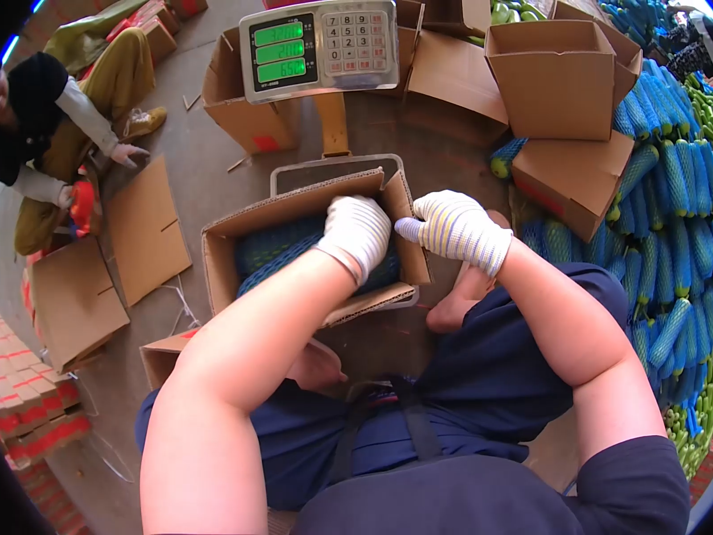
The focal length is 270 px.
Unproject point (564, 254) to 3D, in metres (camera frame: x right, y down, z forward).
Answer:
(0.497, -0.027, 0.518)

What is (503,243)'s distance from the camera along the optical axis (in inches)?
9.14

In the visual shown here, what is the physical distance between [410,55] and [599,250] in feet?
2.276

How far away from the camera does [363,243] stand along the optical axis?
286mm

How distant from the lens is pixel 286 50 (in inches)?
11.76

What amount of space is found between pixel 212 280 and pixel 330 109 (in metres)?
0.406

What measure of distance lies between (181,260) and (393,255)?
1.924ft

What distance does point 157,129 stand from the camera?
2.102 feet

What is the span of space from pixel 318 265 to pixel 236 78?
0.348 metres

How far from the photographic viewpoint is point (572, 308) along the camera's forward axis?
18.9 centimetres

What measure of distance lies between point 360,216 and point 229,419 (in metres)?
0.238

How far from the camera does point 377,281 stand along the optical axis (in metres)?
0.393

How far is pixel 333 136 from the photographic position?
1.892 ft

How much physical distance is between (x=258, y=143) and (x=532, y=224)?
72.7cm

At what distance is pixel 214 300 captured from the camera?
0.306 metres

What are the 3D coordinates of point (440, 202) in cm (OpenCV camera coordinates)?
(8.8, -6.9, 27.5)

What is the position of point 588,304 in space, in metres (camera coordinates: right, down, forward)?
(0.214, 0.036, 0.184)

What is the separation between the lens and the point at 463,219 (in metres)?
0.253
